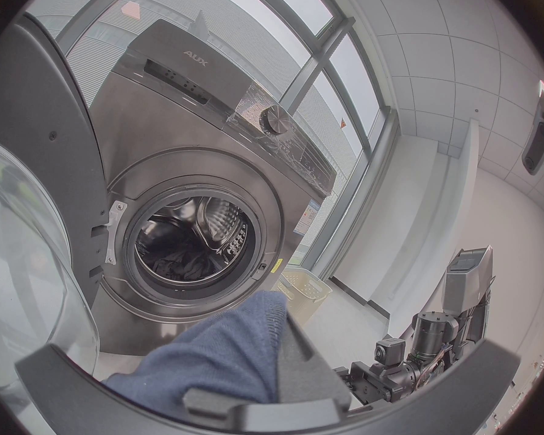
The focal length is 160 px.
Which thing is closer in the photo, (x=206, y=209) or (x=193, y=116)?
(x=193, y=116)

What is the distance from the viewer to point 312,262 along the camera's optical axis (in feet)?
6.966

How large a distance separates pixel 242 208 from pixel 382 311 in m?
2.845

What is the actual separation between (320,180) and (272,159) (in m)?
0.175

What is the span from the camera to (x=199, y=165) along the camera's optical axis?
25.8 centimetres

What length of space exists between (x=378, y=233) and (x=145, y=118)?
2717 millimetres

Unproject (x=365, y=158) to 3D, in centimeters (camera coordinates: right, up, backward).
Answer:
(136.8, 85.6, -203.2)

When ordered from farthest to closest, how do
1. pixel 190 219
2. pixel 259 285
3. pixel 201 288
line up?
pixel 190 219 → pixel 259 285 → pixel 201 288

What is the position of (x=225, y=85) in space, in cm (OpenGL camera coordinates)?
(-7.5, 22.2, -21.0)

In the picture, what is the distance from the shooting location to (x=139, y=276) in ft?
0.842

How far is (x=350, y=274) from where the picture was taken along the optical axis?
224.4 centimetres

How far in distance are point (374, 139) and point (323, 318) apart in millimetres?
2431

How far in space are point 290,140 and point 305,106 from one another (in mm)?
1165

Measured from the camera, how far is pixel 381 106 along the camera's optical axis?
1.868 meters

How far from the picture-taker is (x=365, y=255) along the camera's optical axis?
2185 mm

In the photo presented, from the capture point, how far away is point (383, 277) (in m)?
2.076

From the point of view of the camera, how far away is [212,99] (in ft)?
0.689

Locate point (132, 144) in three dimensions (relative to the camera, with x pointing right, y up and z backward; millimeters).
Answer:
(-211, 113, -177)

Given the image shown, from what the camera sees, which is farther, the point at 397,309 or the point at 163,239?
the point at 397,309

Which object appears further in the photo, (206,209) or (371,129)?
(371,129)

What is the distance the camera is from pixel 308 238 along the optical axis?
205.7 centimetres

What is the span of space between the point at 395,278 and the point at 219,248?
263.3cm

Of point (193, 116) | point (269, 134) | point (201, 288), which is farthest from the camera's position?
point (201, 288)
